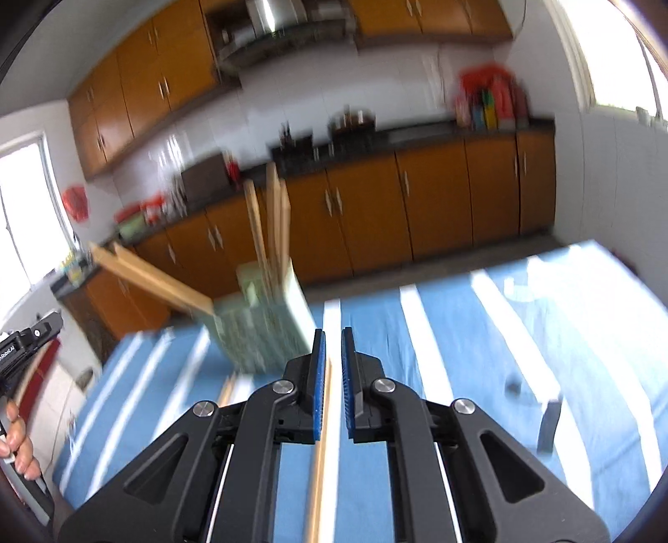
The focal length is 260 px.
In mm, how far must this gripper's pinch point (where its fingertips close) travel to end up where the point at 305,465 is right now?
205

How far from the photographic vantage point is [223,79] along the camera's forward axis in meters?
1.212

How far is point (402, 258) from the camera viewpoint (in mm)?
1570

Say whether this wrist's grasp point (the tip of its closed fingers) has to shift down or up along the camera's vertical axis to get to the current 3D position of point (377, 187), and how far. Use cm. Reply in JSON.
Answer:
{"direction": "up", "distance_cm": 48.8}

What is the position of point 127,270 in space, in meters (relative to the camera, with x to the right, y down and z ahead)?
(-0.221, -0.001, 0.210)

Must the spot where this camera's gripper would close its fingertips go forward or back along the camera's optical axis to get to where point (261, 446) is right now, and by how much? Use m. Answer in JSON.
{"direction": "back", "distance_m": 0.076}

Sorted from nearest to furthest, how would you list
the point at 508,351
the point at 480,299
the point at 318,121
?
the point at 508,351, the point at 480,299, the point at 318,121

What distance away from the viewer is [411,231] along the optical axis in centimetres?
146.9

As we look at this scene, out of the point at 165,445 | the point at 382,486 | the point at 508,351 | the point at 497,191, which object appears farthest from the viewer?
the point at 497,191

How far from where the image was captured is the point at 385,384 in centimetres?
7.9

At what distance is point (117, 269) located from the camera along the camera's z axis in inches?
7.93

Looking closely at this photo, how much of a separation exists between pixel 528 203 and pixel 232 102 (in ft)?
7.346

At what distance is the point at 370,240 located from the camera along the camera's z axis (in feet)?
4.940

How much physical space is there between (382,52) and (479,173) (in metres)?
1.137

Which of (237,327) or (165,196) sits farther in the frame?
(165,196)

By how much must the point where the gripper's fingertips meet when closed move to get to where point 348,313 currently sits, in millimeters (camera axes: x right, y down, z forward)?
(24, 36, 307)

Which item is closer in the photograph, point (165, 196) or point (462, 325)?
point (462, 325)

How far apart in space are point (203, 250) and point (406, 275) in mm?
1315

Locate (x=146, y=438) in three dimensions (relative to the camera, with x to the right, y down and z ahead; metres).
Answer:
(-0.304, 0.273, 0.267)

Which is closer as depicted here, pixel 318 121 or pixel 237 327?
pixel 237 327

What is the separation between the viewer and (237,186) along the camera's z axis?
1526 mm

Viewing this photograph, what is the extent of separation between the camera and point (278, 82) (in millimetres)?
1487

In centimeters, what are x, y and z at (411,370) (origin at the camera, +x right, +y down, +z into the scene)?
(10.0, 12.8, 30.5)

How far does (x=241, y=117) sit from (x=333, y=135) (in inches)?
31.57

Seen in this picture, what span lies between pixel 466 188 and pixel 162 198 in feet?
7.734

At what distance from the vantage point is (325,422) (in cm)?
27.1

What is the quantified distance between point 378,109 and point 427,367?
1829 mm
